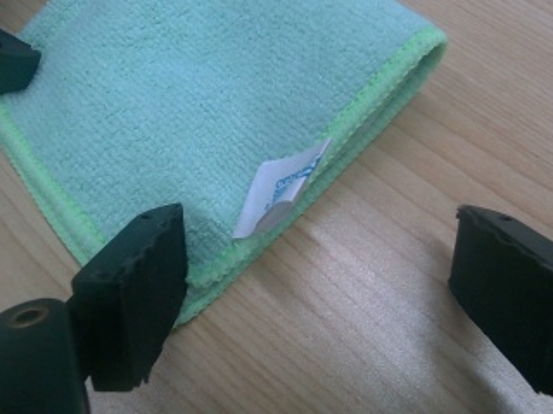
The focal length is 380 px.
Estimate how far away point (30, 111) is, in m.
0.13
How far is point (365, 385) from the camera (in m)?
0.09
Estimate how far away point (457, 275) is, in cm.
9.4
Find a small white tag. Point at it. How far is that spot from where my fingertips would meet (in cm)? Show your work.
Where the fingertips would meet: at (317, 228), depth ~ 11.2 cm
Small white tag: at (282, 175), depth ~ 10.1 cm
Forward = object depth - fingertip depth = 10.1 - 11.2 = -1.1 cm
Right of the fingertips ~ -1.0 cm
Down from the fingertips ~ -1.5 cm
Distance = sqrt(forward**2 + right**2 + down**2) = sqrt((-1.1)**2 + (-1.0)**2 + (-1.5)**2) = 2.1 cm
